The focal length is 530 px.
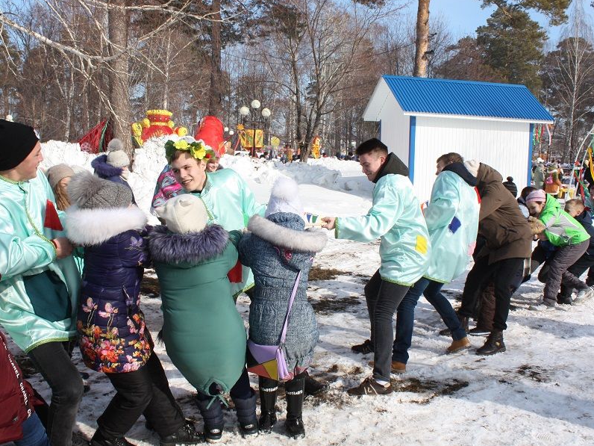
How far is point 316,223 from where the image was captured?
313cm

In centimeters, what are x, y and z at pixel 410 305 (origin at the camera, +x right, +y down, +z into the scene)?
(86, 62, 406)

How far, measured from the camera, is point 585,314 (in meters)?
5.70

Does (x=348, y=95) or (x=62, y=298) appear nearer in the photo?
(x=62, y=298)

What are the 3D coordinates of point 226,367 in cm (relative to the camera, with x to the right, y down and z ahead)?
(-37, 76, 280)

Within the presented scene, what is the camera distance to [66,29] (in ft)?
19.4

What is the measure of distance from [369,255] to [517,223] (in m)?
4.02

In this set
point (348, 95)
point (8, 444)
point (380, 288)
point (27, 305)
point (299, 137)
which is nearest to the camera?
point (27, 305)

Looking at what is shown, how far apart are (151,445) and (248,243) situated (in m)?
1.26

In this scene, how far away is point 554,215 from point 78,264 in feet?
16.3

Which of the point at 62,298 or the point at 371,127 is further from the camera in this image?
the point at 371,127

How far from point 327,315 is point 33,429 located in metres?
3.58

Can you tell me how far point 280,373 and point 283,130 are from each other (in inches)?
1900

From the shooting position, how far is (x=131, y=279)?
2.66 metres

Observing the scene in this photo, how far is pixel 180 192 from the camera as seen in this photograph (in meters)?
3.88

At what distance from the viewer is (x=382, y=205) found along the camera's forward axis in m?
3.53

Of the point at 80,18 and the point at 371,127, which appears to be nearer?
the point at 80,18

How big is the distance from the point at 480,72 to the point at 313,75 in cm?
1997

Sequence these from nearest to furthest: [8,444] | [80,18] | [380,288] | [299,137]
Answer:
[8,444] < [380,288] < [80,18] < [299,137]

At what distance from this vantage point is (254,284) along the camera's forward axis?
11.1 ft

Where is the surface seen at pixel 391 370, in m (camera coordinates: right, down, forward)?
(0.72, 1.13, 4.10)

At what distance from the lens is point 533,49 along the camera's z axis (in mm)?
38497

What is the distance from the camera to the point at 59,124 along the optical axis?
21451mm
